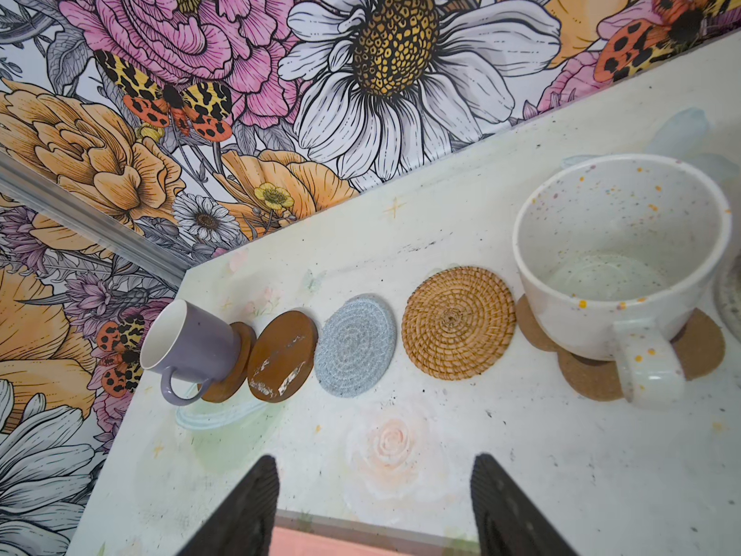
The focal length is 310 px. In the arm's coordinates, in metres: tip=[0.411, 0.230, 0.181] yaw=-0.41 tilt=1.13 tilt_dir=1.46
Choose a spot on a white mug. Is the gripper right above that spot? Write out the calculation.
White mug: at (622, 230)
Going straight down, the gripper lands at: (500, 494)
Gap right in the image ≈ 0.121 m
Gap up in the image ≈ 0.139 m
Image right, in the arm's axes = (cos(yaw), sin(yaw)) = (cos(-0.41), sin(-0.41)) = (0.917, -0.399)
Image up, in the arm's axes = (-sin(yaw), cos(yaw)) = (0.399, 0.917)
Move = gap right × image right + gap up × image up = 0.121 × (0.917, -0.399) + 0.139 × (0.399, 0.917) = (0.166, 0.079) m
New position = tip + move = (0.411, 0.230) + (0.166, 0.079) = (0.577, 0.309) m
Length of the move = √(0.166² + 0.079²) = 0.184 m
Lined up (within 0.02 m)? 0.184 ≥ 0.02, so no
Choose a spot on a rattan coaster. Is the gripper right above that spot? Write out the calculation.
Rattan coaster: at (458, 323)
Going straight down, the gripper lands at: (500, 494)
Gap right in the image ≈ -0.009 m
Gap up in the image ≈ 0.126 m
Image right, in the arm's axes = (cos(yaw), sin(yaw)) = (cos(-0.41), sin(-0.41)) = (0.917, -0.399)
Image up, in the arm's axes = (-sin(yaw), cos(yaw)) = (0.399, 0.917)
Move = gap right × image right + gap up × image up = -0.009 × (0.917, -0.399) + 0.126 × (0.399, 0.917) = (0.042, 0.119) m
New position = tip + move = (0.411, 0.230) + (0.042, 0.119) = (0.453, 0.349) m
Length of the move = √(0.042² + 0.119²) = 0.126 m
Lined up (within 0.02 m)? 0.126 ≥ 0.02, so no
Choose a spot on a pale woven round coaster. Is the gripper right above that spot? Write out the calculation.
Pale woven round coaster: at (356, 344)
Going straight down, the gripper lands at: (500, 494)
Gap right in the image ≈ -0.119 m
Gap up in the image ≈ 0.131 m
Image right, in the arm's axes = (cos(yaw), sin(yaw)) = (cos(-0.41), sin(-0.41)) = (0.917, -0.399)
Image up, in the arm's axes = (-sin(yaw), cos(yaw)) = (0.399, 0.917)
Move = gap right × image right + gap up × image up = -0.119 × (0.917, -0.399) + 0.131 × (0.399, 0.917) = (-0.057, 0.168) m
New position = tip + move = (0.411, 0.230) + (-0.057, 0.168) = (0.354, 0.398) m
Length of the move = √((-0.057)² + 0.168²) = 0.177 m
Lined up (within 0.02 m)? 0.177 ≥ 0.02, so no
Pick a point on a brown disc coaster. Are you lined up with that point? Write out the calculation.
Brown disc coaster: at (282, 356)
Going straight down, the gripper lands at: (500, 494)
Gap right in the image ≈ -0.225 m
Gap up in the image ≈ 0.141 m
Image right, in the arm's axes = (cos(yaw), sin(yaw)) = (cos(-0.41), sin(-0.41)) = (0.917, -0.399)
Image up, in the arm's axes = (-sin(yaw), cos(yaw)) = (0.399, 0.917)
Move = gap right × image right + gap up × image up = -0.225 × (0.917, -0.399) + 0.141 × (0.399, 0.917) = (-0.150, 0.219) m
New position = tip + move = (0.411, 0.230) + (-0.150, 0.219) = (0.261, 0.449) m
Length of the move = √((-0.150)² + 0.219²) = 0.265 m
Lined up (within 0.02 m)? 0.265 ≥ 0.02, so no
